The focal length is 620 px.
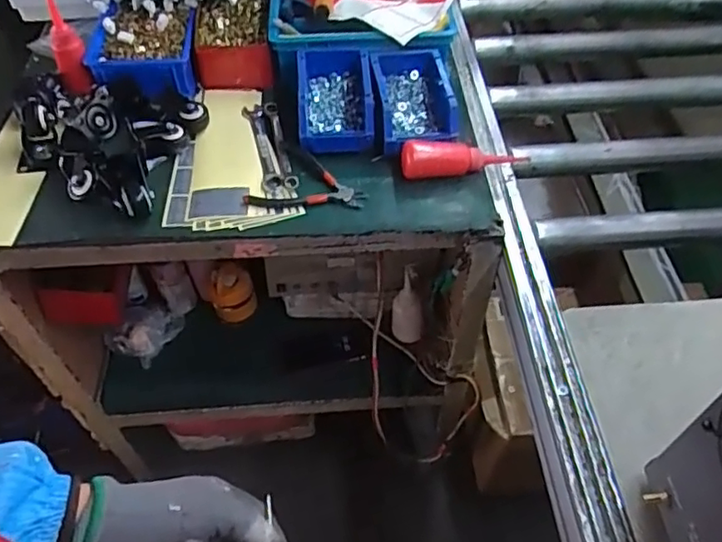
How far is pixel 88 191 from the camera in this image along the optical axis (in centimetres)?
77.2

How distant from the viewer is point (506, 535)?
130.9cm

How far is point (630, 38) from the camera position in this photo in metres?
1.133

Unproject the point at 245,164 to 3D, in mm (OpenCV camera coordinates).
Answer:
(-155, -143, 834)

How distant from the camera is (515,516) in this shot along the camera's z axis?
1311 mm

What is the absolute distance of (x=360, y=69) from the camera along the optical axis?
2.945 ft

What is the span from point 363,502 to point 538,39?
94.7 cm

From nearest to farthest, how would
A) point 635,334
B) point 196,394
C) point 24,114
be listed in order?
point 635,334 → point 24,114 → point 196,394

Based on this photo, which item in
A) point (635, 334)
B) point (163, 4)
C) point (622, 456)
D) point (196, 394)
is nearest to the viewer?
point (622, 456)

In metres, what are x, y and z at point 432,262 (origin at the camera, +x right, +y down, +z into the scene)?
(0.130, -0.015, 1.124)

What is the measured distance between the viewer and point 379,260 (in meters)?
1.088

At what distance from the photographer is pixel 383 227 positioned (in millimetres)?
761

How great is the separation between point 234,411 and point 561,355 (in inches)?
24.13

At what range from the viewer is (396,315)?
1165 mm

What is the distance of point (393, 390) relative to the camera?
43.23 inches

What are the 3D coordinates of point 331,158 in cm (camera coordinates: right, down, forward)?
(-4.0, -15.2, 83.8)

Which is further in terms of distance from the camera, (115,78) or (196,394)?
(196,394)

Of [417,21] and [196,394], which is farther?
[196,394]

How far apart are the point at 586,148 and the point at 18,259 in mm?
786

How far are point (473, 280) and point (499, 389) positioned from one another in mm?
375

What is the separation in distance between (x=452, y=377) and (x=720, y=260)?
1.924 feet

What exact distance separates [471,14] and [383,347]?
66.7cm

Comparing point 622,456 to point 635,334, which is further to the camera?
point 635,334
